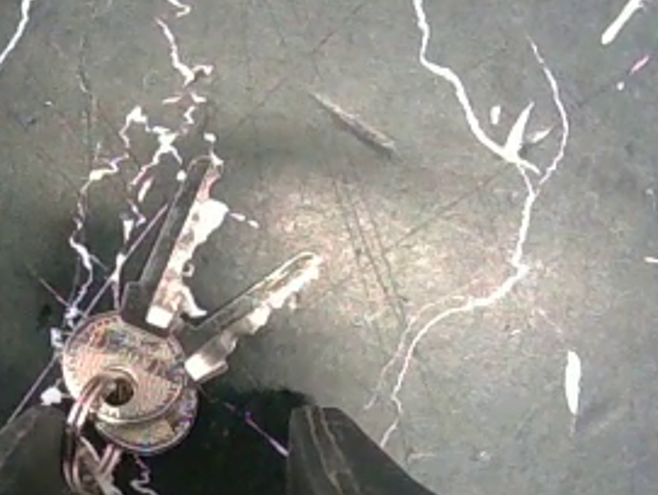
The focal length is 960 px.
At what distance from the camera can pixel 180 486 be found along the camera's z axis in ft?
0.504

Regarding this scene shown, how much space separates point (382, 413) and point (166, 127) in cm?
5.9

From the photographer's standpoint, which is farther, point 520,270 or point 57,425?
point 520,270

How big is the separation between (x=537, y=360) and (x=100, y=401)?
7.3cm

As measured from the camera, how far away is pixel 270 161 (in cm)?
15.5

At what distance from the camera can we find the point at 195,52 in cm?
15.3

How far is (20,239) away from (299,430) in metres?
0.056

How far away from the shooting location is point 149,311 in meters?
0.152

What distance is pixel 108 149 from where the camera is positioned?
0.151 meters

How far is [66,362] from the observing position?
0.148 metres

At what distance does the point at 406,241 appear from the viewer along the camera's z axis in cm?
15.9

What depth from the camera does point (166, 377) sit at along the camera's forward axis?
14.9 cm

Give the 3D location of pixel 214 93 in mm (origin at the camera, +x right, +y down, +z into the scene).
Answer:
(-18, -24, 154)

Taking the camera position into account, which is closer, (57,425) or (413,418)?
(57,425)

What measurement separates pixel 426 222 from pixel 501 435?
3.8 cm

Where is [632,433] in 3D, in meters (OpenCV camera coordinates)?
(0.051, 0.032, 0.166)

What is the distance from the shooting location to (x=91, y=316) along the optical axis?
151mm

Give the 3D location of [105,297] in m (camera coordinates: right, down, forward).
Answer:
(-0.036, 0.008, 0.151)

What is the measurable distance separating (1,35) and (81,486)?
0.073m

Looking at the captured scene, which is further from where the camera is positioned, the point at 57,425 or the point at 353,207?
the point at 353,207
